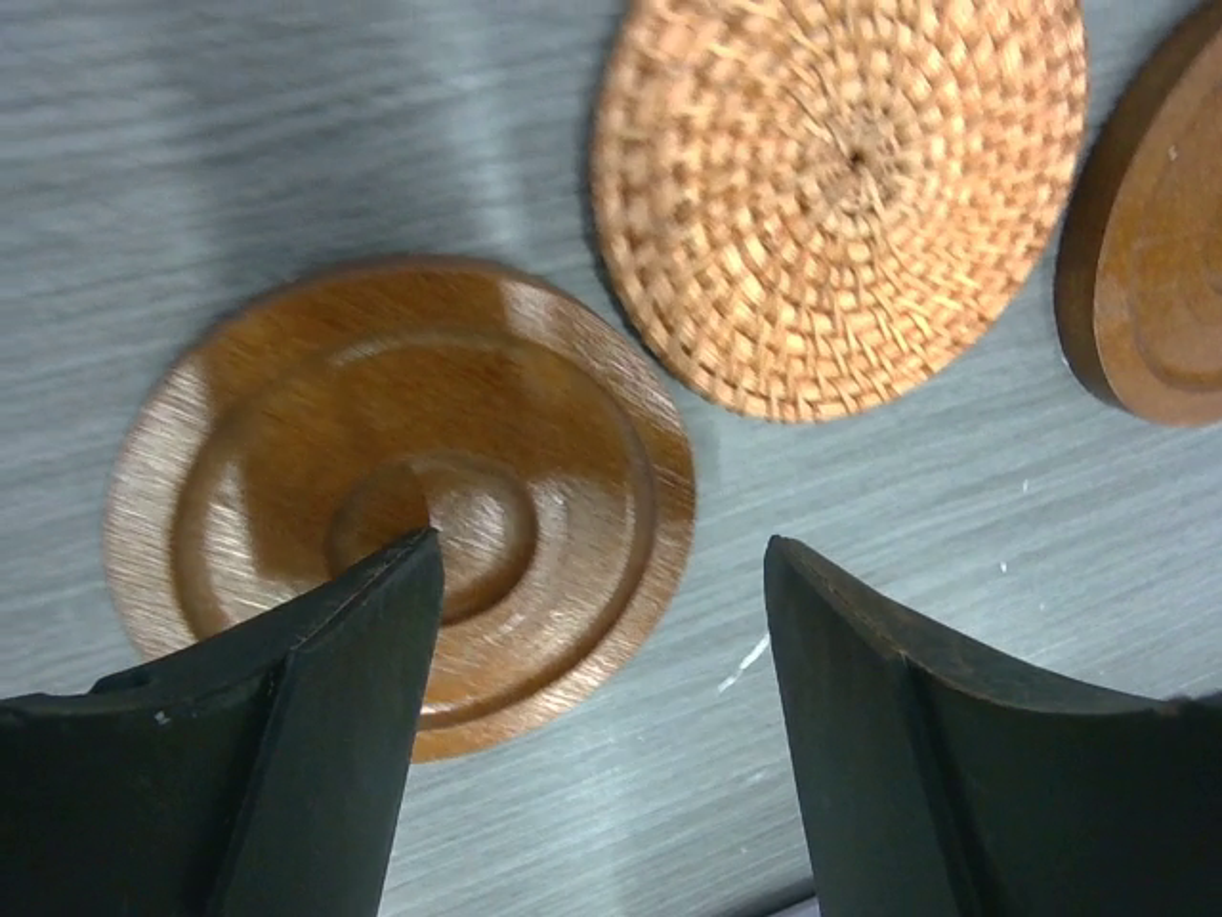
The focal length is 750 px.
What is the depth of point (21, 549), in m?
0.130
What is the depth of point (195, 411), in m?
0.123
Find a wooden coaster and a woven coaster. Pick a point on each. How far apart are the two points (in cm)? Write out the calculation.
Wooden coaster: at (384, 400), depth ≈ 13.2 cm
Woven coaster: at (833, 180), depth ≈ 14.3 cm
Offset in the image plane ≈ 9.3 cm
Depth offset = 14.3 - 13.2 = 1.1 cm
Distance = √(offset in the image plane² + depth offset²) = √(9.3² + 1.1²) = 9.4 cm
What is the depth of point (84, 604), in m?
0.138
